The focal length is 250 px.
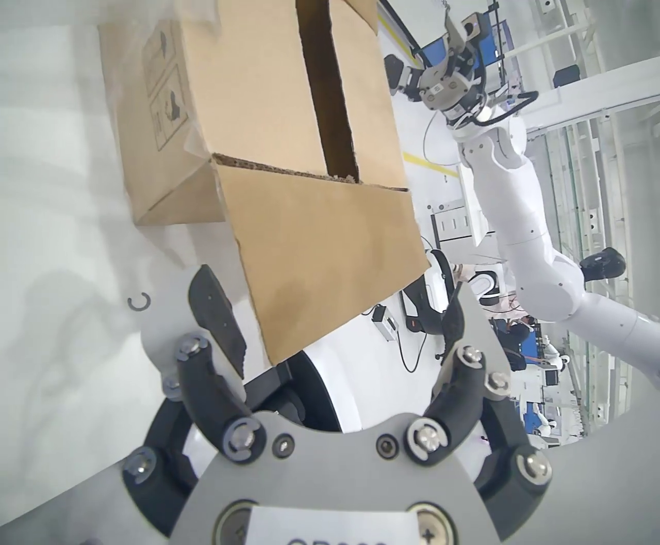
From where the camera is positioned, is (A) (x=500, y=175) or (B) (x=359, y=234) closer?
(B) (x=359, y=234)

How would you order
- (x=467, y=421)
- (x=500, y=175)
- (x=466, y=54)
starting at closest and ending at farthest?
(x=467, y=421) → (x=466, y=54) → (x=500, y=175)

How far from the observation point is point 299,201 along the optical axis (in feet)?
0.601

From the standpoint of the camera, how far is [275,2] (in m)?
0.177

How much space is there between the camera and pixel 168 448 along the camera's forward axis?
0.222 ft

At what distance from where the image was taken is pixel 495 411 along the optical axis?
0.074 metres

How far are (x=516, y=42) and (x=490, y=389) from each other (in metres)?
6.702

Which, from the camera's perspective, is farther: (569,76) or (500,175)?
(569,76)

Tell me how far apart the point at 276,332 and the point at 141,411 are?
182mm

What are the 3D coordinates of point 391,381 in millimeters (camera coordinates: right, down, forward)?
(453, 876, 1973)

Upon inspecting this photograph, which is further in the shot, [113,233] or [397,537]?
[113,233]

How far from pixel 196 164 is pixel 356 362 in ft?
5.444

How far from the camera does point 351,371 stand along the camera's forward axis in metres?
1.598

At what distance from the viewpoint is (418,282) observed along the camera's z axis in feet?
6.351

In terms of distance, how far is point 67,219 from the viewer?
192mm

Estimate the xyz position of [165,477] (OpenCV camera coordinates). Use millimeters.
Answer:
(-44, 53, 60)

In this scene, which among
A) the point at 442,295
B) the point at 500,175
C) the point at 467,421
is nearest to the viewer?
the point at 467,421

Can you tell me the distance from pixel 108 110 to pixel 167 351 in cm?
28.2

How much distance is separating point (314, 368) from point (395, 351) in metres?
1.456

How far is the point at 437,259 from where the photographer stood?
2.082 meters

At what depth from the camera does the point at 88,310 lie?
0.198 meters

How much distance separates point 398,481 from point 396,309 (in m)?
2.072

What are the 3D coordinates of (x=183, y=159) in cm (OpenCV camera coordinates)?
(-9.5, -7.1, 15.0)
